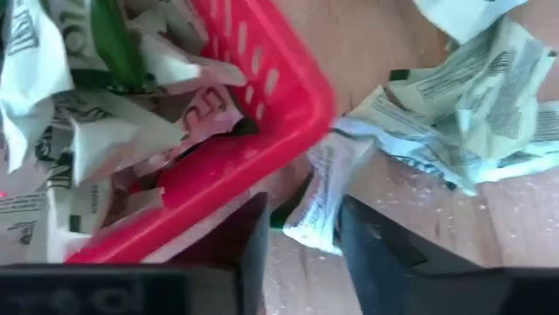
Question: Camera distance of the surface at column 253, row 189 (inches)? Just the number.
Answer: 4.2

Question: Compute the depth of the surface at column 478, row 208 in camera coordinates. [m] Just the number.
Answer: 0.111

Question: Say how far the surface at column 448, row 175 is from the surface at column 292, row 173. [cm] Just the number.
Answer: 5.5

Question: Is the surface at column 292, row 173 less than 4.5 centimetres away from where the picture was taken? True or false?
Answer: false

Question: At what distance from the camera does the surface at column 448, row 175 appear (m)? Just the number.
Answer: 0.099

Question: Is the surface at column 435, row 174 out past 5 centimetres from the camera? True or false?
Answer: true

